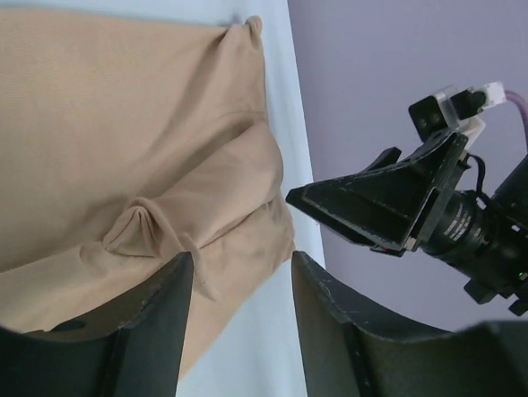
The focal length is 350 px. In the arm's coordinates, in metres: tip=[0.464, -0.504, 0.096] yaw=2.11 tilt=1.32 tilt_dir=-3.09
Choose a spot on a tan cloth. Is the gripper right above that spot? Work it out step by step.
Tan cloth: at (116, 148)
Spot straight below the gripper: (134, 255)
Gap right in the picture ≈ -0.005 m
Gap up in the picture ≈ 0.056 m
Picture right, in the arm's axes = (cos(yaw), sin(yaw)) = (cos(2.11), sin(2.11)) = (-0.513, 0.858)
Picture up, in the arm's axes = (-sin(yaw), cos(yaw)) = (-0.858, -0.513)
Move = gap right * picture right + gap up * picture up = -0.005 * (-0.513, 0.858) + 0.056 * (-0.858, -0.513) = (-0.045, -0.033) m
New position = tip + move = (0.464, -0.504) + (-0.045, -0.033) = (0.419, -0.537) m
Distance to move = sqrt((-0.045)^2 + (-0.033)^2) = 0.056 m
Lined up (within 0.02 m)? 0.056 >= 0.02, so no
